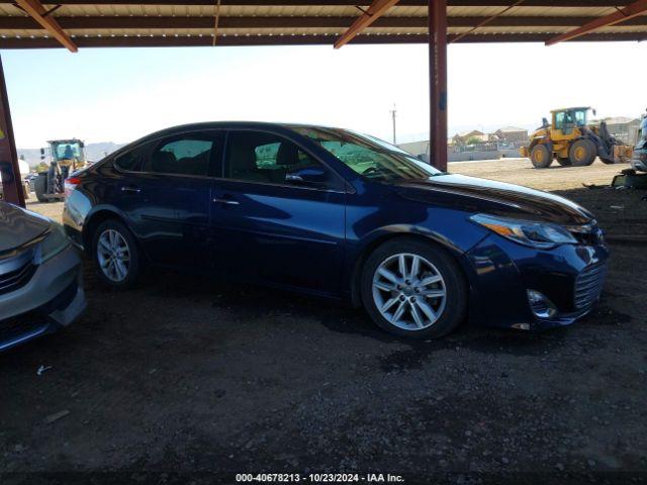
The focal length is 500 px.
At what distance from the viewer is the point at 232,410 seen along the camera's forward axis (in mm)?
2594

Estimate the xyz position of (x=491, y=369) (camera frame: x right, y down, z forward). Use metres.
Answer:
(0.98, 0.74, 2.93)

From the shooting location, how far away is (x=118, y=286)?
4746 millimetres

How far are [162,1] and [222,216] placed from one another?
6.52 meters

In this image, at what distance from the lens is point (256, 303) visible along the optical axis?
4.29m

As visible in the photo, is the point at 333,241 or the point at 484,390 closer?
the point at 484,390

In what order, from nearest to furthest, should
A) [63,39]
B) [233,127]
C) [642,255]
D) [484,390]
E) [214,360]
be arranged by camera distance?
[484,390] < [214,360] < [233,127] < [642,255] < [63,39]

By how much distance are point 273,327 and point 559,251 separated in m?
2.02

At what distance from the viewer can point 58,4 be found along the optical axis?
27.9 feet

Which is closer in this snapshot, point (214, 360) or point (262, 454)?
point (262, 454)

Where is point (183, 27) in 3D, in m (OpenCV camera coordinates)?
(-2.78, -4.27, 9.98)

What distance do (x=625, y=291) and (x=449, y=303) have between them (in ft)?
6.76

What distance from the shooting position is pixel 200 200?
4.11 meters

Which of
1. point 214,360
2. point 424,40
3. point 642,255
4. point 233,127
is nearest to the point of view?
point 214,360

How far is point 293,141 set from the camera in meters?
3.86

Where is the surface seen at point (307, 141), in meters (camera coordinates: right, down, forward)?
(-0.12, -0.77, 3.82)

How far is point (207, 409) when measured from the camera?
2.61m

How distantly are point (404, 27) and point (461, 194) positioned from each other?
8959mm

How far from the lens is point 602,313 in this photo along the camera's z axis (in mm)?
3754

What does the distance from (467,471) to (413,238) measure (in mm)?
1591

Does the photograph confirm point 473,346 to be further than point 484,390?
Yes

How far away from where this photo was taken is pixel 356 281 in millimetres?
3543

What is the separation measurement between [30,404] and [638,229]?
7.26 metres
